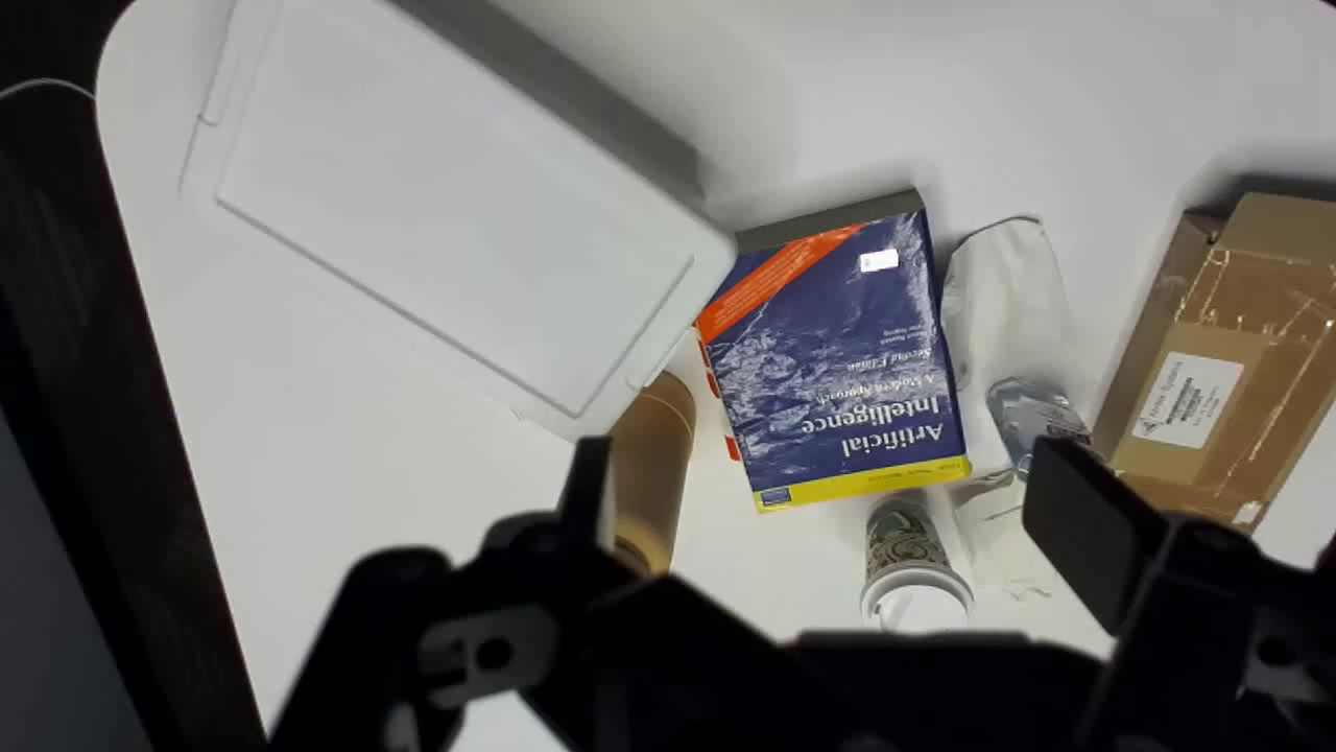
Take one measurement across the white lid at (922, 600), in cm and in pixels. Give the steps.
Real size ≈ 8.8 cm
Endpoints: (862, 600), (972, 600)
Size in the image = 972 - 862 = 110 px
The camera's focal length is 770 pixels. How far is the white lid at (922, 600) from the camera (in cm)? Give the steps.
Distance from the camera = focal length · real size / size in the image = 770 · 8.8 / 110 = 61.6 cm
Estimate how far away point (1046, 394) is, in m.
0.63
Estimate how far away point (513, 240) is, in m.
0.51
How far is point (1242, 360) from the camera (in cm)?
56.5
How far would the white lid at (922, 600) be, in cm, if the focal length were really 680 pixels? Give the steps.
Distance from the camera = focal length · real size / size in the image = 680 · 8.8 / 110 = 54.4 cm
